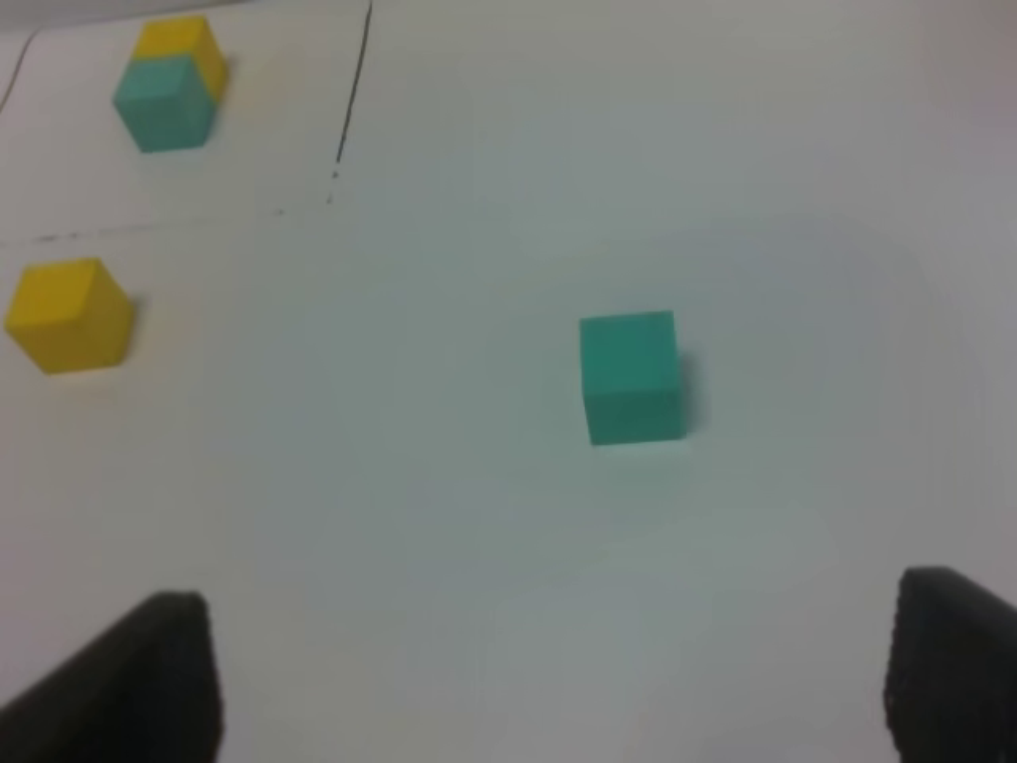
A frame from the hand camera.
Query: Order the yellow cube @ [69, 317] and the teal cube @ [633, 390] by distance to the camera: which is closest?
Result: the teal cube
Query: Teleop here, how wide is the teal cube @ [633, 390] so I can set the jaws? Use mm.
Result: around 40 mm
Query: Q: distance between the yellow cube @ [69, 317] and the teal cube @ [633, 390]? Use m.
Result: around 0.270 m
